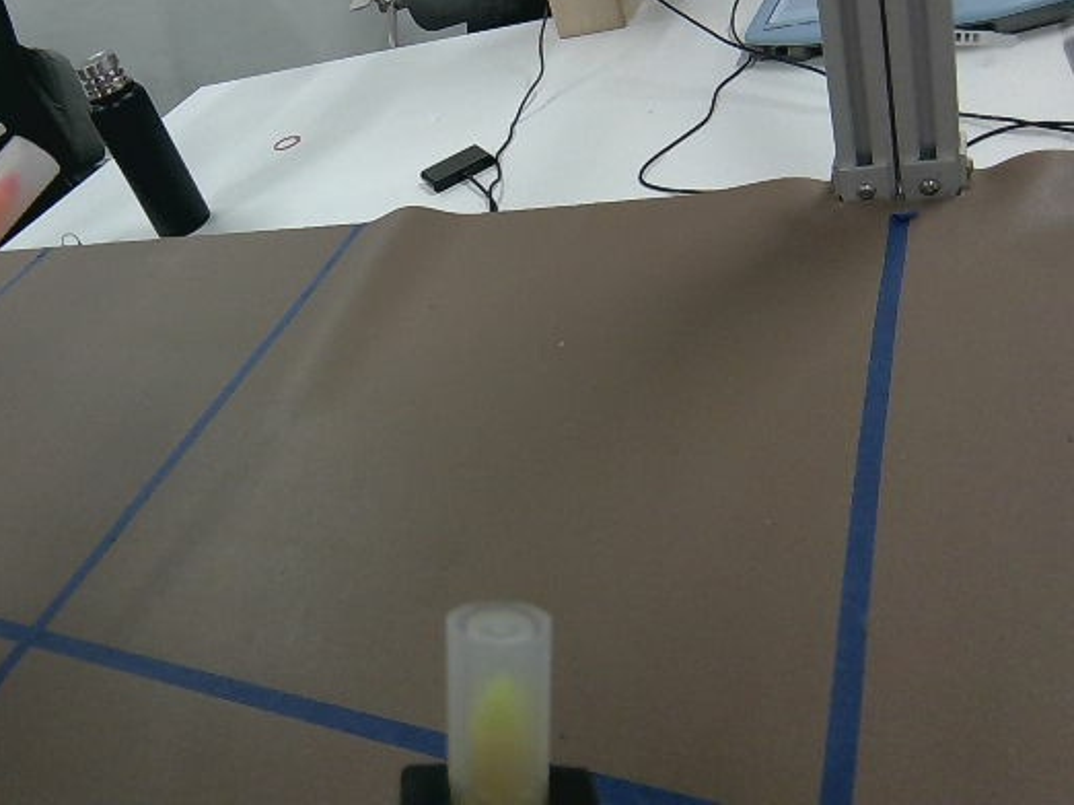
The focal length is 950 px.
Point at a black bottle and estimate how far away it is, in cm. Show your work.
Position in the image: (159, 167)
Opposite edges: (115, 158), (166, 131)
Apparent size = √((166 - 115)² + (158 - 131)²) = 58 px
True size ≈ 6.7 cm
Distance from the camera = focal length · true size / apparent size = 950 · 6.7 / 58 = 109.7 cm
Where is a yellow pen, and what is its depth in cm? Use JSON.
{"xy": [498, 705], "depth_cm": 14.3}
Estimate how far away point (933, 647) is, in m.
0.339
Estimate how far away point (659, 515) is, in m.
0.430
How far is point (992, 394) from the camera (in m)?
0.419
